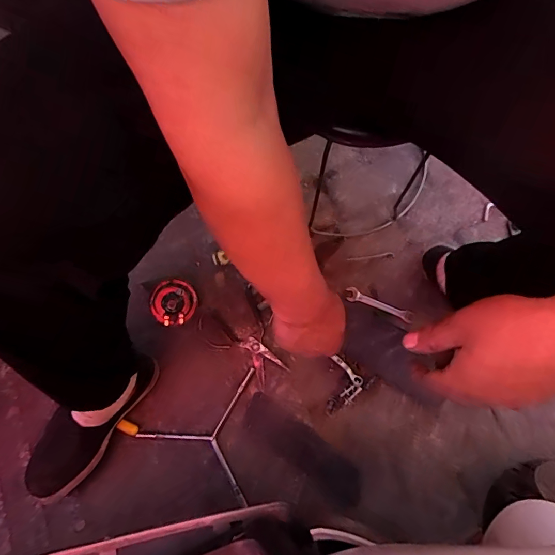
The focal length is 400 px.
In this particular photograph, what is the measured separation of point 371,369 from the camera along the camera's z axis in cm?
72.6

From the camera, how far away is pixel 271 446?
0.702 metres

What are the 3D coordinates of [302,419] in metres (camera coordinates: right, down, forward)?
(0.046, 0.259, 0.719)

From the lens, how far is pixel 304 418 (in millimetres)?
720

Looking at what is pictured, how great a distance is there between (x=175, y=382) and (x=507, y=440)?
605mm

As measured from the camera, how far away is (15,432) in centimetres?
70.4

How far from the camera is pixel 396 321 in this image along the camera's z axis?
29.60 inches

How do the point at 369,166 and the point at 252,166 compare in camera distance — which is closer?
the point at 252,166

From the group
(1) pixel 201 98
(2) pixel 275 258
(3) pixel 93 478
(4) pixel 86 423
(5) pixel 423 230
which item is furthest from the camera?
(5) pixel 423 230

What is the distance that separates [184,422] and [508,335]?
0.594 metres

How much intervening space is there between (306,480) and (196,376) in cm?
26.7

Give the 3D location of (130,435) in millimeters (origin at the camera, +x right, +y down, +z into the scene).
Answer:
(-259, 279, 698)

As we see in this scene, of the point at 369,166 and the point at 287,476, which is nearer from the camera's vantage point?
the point at 287,476

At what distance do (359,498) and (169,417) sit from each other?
0.360 meters

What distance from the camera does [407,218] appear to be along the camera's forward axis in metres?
0.816

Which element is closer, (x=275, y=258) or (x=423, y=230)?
(x=275, y=258)

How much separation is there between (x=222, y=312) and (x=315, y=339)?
33.1 centimetres

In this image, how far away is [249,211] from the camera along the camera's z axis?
0.295 meters

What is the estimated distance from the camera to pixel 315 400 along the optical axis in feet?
2.386

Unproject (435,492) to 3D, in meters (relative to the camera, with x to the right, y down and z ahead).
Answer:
(0.276, 0.376, 0.690)

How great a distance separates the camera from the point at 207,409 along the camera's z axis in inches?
28.65

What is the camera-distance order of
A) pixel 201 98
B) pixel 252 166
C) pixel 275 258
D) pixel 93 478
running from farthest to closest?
pixel 93 478
pixel 275 258
pixel 252 166
pixel 201 98

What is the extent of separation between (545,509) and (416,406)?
0.329 m
